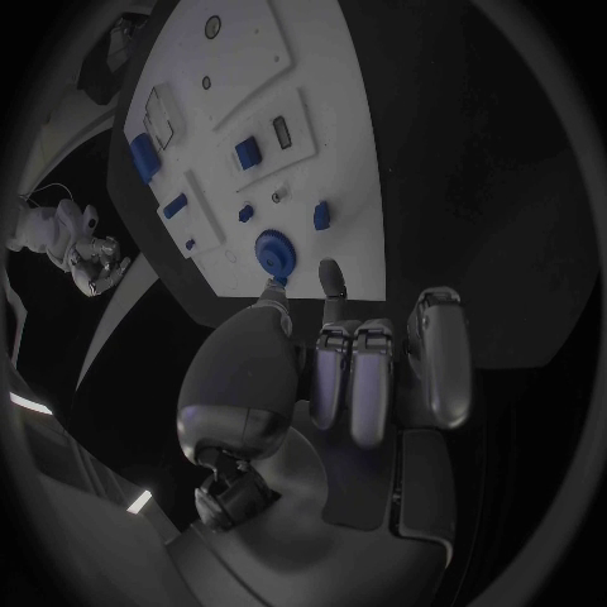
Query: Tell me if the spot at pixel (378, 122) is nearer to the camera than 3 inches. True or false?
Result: false
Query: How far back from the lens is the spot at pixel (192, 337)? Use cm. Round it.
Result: around 126 centimetres
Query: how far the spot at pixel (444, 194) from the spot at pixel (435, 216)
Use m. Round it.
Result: around 0.02 metres
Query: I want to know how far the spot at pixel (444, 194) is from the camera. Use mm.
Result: around 116 millimetres
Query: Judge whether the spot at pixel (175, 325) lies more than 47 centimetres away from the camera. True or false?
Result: true
